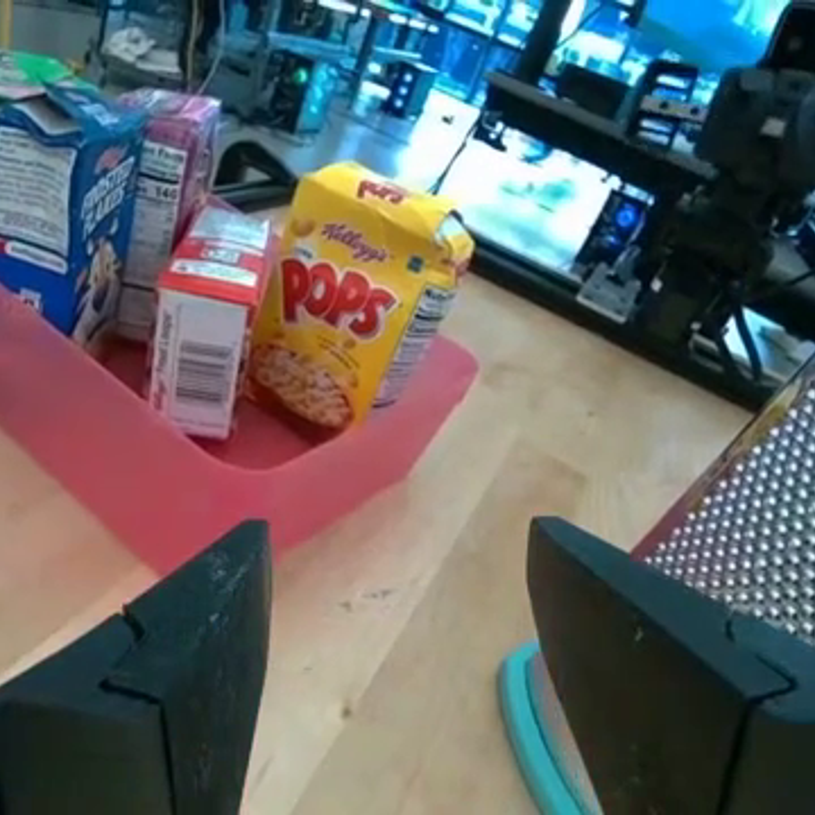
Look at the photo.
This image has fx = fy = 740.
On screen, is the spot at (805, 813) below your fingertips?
Yes

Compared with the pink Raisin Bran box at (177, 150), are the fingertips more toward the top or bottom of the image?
Bottom

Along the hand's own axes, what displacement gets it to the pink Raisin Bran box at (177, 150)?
Left by 3.2 inches, then up by 2.2 inches, then forward by 10.3 inches

